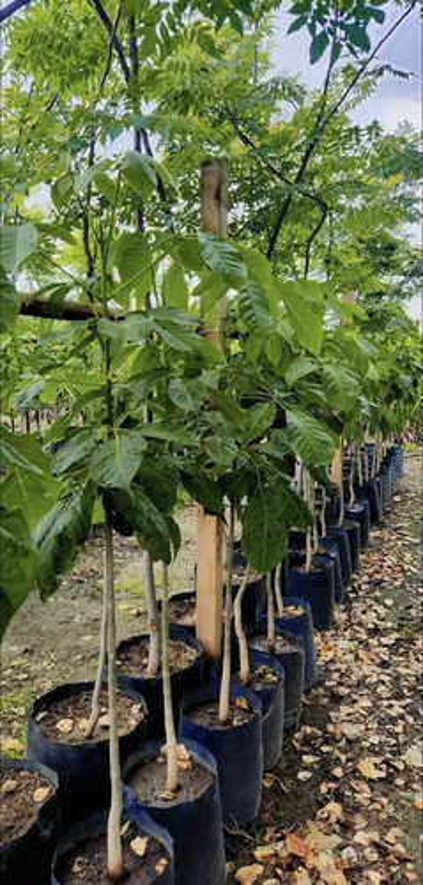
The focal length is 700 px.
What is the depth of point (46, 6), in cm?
251.2
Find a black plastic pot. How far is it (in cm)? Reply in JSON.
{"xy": [80, 756], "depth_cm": 187.7}
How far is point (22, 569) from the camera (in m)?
0.962
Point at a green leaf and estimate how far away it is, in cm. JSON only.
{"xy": [62, 538], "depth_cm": 123.0}
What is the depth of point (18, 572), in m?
0.960
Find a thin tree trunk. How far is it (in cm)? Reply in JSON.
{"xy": [169, 692], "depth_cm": 182.2}
